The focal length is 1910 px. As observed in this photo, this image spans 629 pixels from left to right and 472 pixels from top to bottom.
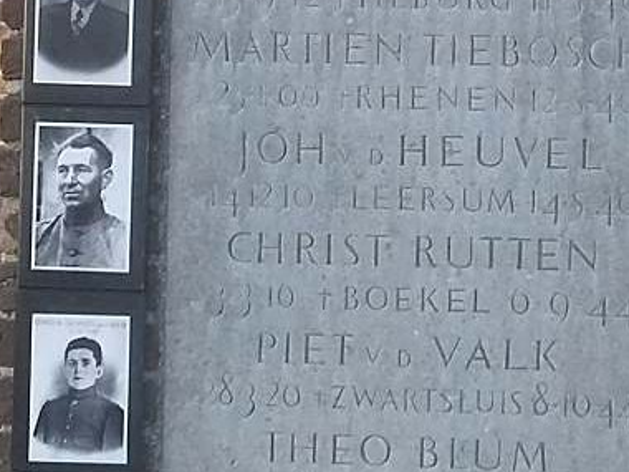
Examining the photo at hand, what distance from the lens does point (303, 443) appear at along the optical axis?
3340mm

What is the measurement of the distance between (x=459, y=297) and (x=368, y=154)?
29cm

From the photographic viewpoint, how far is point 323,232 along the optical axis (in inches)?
131

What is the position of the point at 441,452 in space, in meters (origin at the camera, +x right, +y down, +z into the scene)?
(0.22, 0.38, 3.31)

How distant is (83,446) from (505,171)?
2.88 ft

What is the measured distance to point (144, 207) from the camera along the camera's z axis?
334 centimetres

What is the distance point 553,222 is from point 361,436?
1.64ft

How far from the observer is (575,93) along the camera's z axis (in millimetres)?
3265

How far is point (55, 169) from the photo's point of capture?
3.36 meters

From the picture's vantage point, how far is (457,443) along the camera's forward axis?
10.8 ft

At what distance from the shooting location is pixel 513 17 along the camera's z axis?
3274 millimetres

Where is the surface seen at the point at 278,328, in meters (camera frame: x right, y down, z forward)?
(-0.06, 0.16, 3.34)

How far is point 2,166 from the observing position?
3.42 meters

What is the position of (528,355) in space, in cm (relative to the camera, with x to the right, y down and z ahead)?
(37, 21, 328)

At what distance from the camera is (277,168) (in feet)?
10.9

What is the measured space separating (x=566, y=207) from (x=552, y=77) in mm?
227

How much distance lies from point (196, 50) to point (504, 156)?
57 cm

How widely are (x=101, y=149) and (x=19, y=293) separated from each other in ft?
0.96
